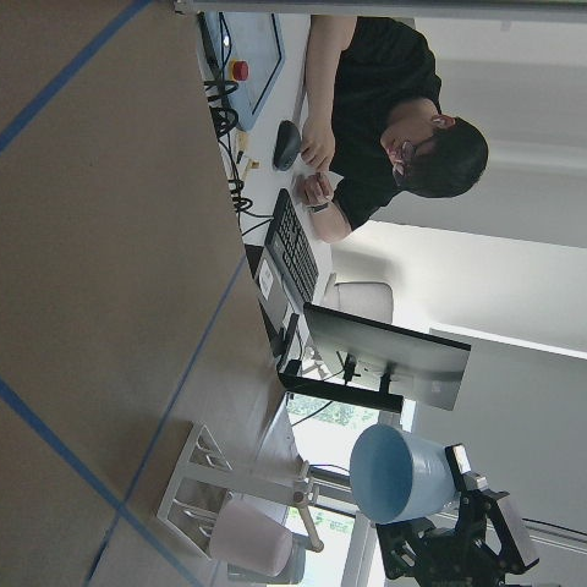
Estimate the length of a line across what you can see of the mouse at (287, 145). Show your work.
Actual span ≈ 10.1 cm
Edges: (282, 170), (292, 123)
Apparent span = sqrt((292 - 282)^2 + (170 - 123)^2) = 48 px
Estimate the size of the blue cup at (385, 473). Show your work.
Actual span ≈ 10.1 cm
Edges: (351, 482), (446, 459)
Apparent span = sqrt((446 - 351)^2 + (482 - 459)^2) = 98 px
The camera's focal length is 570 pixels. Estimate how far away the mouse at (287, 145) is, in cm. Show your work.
Distance from the camera = focal length * actual span / apparent span = 570 * 10.1 / 48 = 119.9 cm
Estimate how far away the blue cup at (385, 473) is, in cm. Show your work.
Distance from the camera = focal length * actual span / apparent span = 570 * 10.1 / 98 = 58.7 cm
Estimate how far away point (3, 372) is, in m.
0.430
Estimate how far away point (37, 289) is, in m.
0.451
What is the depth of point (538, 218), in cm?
227.6
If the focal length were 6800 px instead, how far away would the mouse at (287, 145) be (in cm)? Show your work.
Distance from the camera = focal length * actual span / apparent span = 6800 * 10.1 / 48 = 1430.8 cm
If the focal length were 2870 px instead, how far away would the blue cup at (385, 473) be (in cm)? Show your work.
Distance from the camera = focal length * actual span / apparent span = 2870 * 10.1 / 98 = 295.8 cm
